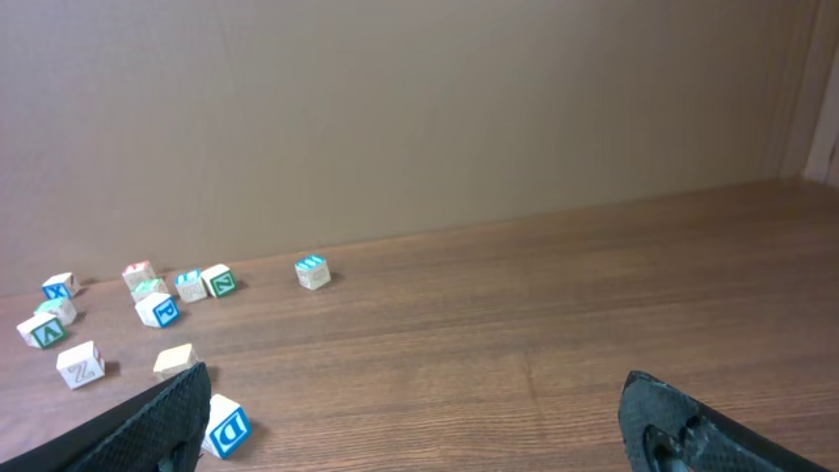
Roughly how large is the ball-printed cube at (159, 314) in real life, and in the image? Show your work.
True size ≈ 4.0 cm
Opposite edges: (150, 296), (165, 325)
Size in pixels = √((165 − 150)² + (325 − 296)²) = 33 px
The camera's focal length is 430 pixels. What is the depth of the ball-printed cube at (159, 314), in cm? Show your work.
Distance from the camera = focal length × true size / size in pixels = 430 × 4.0 / 33 = 52.1 cm
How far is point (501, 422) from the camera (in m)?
0.308
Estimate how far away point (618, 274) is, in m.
0.456
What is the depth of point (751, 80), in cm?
55.7
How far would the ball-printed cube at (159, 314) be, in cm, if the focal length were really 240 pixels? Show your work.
Distance from the camera = focal length × true size / size in pixels = 240 × 4.0 / 33 = 29.1 cm
